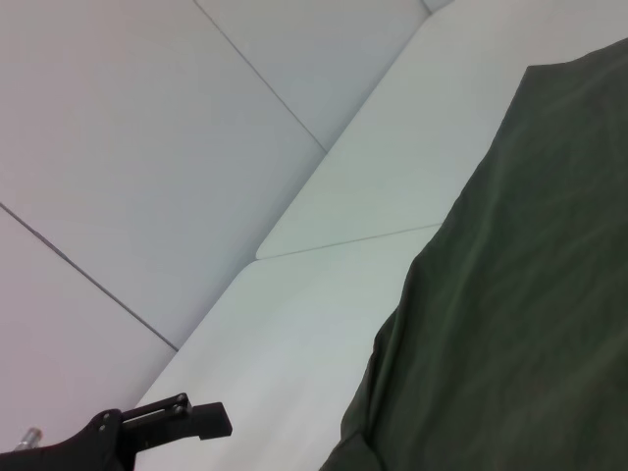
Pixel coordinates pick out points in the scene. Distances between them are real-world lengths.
Question: For the log: distance between the spot at pixel (252, 291) and the spot at pixel (358, 436)? Round it.
Answer: 16 in

Question: Say which is nearer to the lens: the spot at pixel (139, 113) or the spot at pixel (358, 436).
Answer: the spot at pixel (358, 436)

Question: Find the depth of the spot at pixel (57, 442). Round it.
Answer: 28 in

Question: Where along the depth axis is the spot at pixel (252, 291), counting from the camera? Round it.
Answer: 30 in

